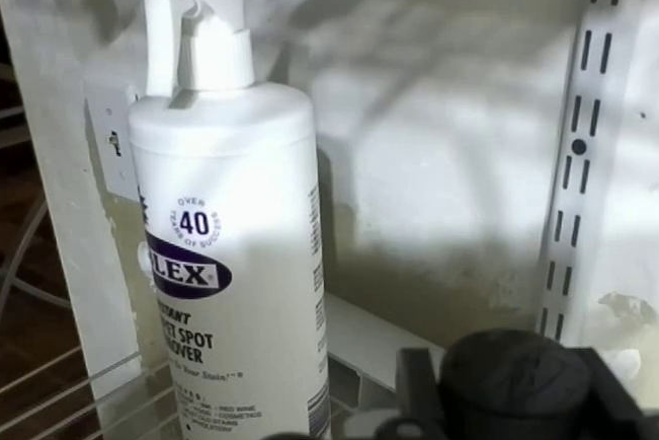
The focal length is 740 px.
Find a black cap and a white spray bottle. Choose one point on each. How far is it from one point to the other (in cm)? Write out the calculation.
Black cap: at (515, 408), depth ≈ 14.8 cm
White spray bottle: at (237, 287), depth ≈ 31.7 cm
Gap across the image ≈ 9.0 cm
Depth gap = 31.7 - 14.8 = 16.9 cm
Straight-line distance = √(gap across the image² + depth gap²) = √(9.0² + 16.9²) = 19.1 cm
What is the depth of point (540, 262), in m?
0.427
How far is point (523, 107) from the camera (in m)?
0.399
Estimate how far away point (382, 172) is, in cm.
48.3
